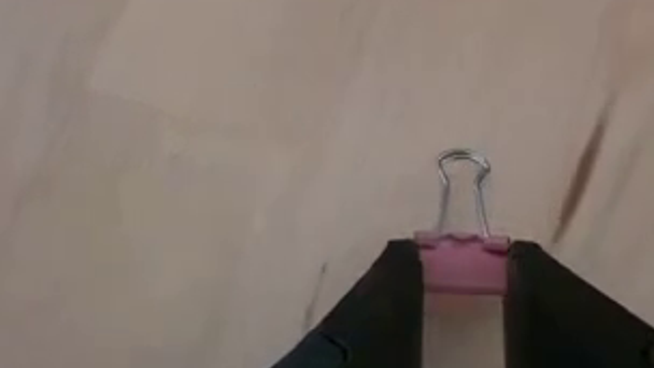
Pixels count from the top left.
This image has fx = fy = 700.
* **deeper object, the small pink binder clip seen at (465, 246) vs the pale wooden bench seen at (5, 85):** the pale wooden bench
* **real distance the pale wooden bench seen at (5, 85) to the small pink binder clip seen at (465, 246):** 9.7 cm
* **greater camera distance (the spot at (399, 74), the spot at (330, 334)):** the spot at (399, 74)
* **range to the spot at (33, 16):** 14.8 cm
